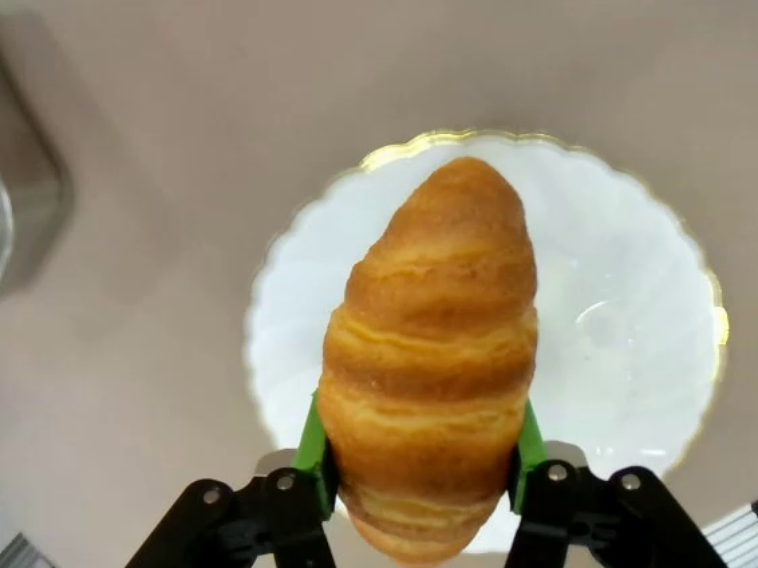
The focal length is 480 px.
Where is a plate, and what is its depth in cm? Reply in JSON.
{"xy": [626, 327], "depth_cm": 18.9}
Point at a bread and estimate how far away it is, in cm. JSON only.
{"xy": [430, 340], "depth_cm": 10.6}
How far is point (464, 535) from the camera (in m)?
0.122
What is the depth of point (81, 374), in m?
0.269
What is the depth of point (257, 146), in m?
0.194
